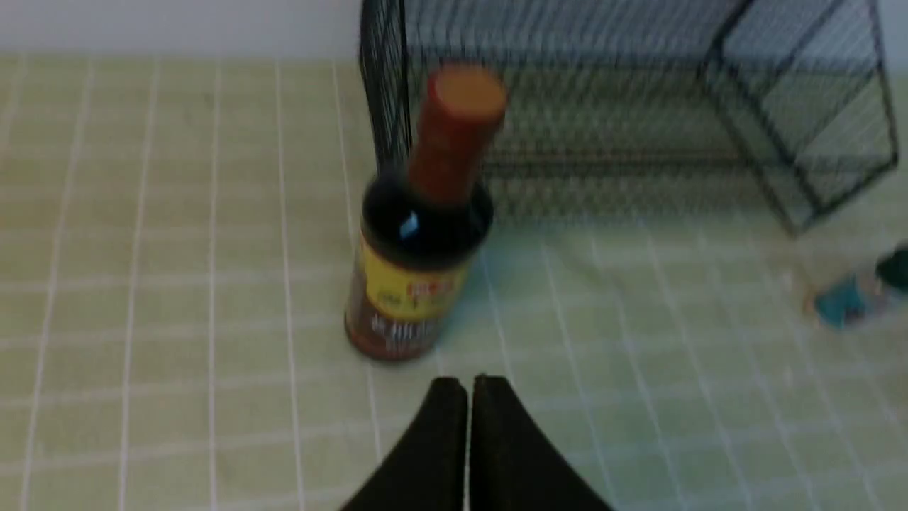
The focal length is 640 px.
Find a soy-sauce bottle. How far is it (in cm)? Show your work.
Position in the image: (427, 203)
Opposite edges: (370, 185), (484, 239)
Apparent size = √((484 - 370)² + (239 - 185)²) = 126 px
True size ≈ 6.0 cm
Distance from the camera = focal length · true size / apparent size = 640 · 6.0 / 126 = 30.5 cm
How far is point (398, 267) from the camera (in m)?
0.305
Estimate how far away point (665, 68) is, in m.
0.671
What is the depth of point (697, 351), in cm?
48.5
